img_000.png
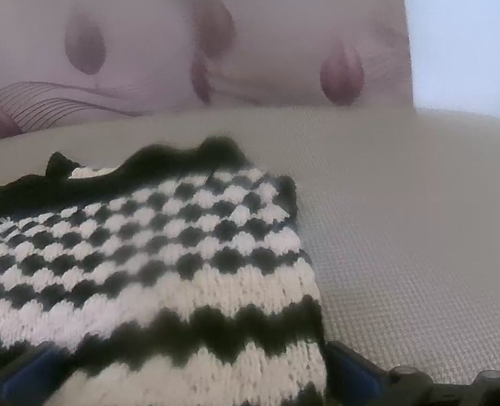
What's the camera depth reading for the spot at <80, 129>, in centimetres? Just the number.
44.6

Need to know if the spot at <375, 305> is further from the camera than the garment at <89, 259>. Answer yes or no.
yes

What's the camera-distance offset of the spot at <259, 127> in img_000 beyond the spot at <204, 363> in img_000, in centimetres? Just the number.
29.4

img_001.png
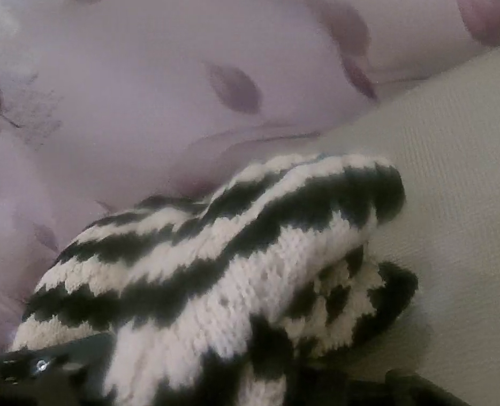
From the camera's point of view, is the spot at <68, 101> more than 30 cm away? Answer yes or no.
yes

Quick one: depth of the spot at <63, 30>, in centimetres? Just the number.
45.3

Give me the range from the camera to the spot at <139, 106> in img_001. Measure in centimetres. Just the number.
51.1

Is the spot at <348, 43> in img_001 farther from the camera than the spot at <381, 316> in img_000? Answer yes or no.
yes

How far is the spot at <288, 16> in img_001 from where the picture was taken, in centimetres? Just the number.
40.5

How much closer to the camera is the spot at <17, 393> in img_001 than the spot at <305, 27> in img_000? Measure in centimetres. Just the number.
34.2

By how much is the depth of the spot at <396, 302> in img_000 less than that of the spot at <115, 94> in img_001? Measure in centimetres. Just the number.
30.2

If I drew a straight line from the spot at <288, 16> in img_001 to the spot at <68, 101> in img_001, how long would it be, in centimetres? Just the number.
30.6

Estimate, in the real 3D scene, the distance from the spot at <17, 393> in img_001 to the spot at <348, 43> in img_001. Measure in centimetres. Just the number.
41.9

